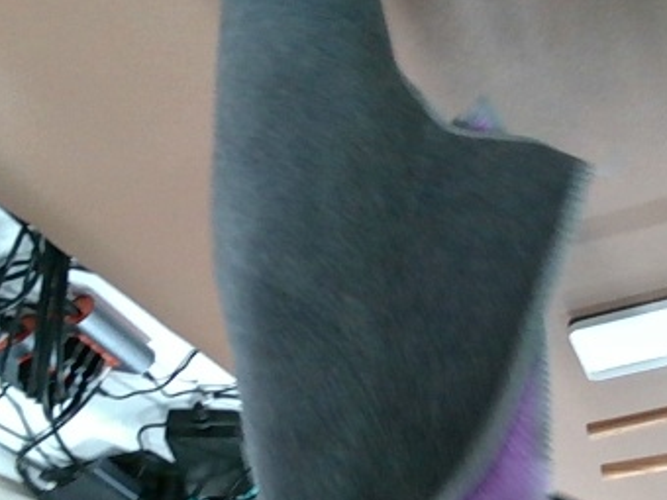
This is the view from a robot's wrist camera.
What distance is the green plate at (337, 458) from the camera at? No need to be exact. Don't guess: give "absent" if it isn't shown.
absent
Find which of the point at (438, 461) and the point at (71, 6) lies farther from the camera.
Comparing how far the point at (438, 461) and the point at (71, 6) are from the camera, the farther is the point at (71, 6).
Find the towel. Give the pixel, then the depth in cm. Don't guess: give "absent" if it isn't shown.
(367, 287), 19 cm
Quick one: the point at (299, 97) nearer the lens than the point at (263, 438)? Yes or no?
No
